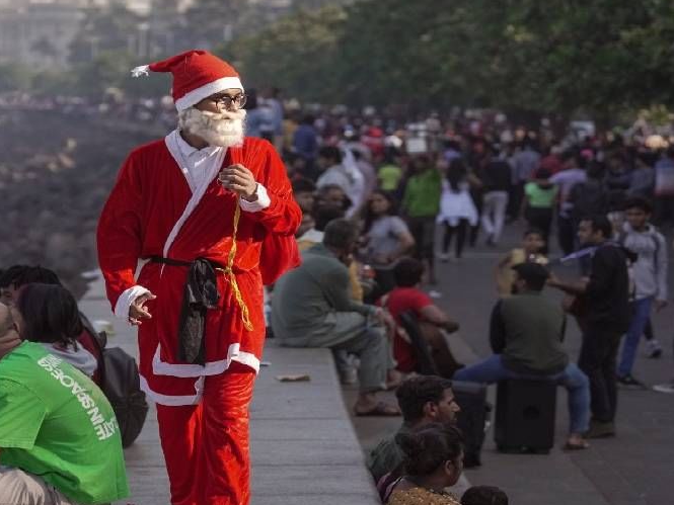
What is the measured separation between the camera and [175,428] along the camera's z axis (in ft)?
24.8

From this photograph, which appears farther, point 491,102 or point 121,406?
point 491,102

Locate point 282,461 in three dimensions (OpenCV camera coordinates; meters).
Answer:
(-0.27, 1.04, 9.92)

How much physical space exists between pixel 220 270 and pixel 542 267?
511cm

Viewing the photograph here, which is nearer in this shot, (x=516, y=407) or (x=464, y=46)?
(x=516, y=407)

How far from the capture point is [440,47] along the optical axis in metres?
47.0

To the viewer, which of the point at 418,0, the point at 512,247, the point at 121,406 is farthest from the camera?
the point at 418,0

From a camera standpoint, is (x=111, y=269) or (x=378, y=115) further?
(x=378, y=115)

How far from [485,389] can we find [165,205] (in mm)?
4643

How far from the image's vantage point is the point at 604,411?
43.1ft

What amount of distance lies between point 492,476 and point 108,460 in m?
4.27

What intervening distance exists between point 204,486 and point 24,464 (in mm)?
738

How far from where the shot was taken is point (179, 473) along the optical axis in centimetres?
756

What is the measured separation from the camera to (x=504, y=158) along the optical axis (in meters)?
30.6

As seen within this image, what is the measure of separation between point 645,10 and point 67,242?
11174 mm

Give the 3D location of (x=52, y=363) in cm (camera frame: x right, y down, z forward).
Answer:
(-106, 42, 741)

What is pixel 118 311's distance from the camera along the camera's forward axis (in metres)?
7.36

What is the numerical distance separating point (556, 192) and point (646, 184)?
3.53 metres

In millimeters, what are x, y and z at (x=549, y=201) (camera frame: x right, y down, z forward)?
(2534, -603, 23853)

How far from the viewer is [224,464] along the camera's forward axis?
24.4ft

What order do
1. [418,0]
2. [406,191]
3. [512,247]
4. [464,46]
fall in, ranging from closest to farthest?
[406,191] → [512,247] → [464,46] → [418,0]

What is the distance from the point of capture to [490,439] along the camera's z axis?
1311 cm

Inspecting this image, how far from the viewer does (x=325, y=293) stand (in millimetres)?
13759
